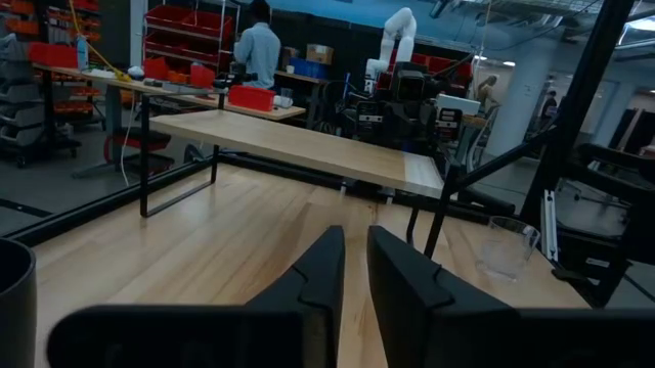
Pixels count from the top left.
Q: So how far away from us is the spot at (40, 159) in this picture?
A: About 257.1 cm
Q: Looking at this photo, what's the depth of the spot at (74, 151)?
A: About 285.9 cm
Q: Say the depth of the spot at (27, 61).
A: About 225.2 cm
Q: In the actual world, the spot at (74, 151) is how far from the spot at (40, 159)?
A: About 30.7 cm
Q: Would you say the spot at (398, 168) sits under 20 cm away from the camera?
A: No
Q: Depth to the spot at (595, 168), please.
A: About 76.1 cm
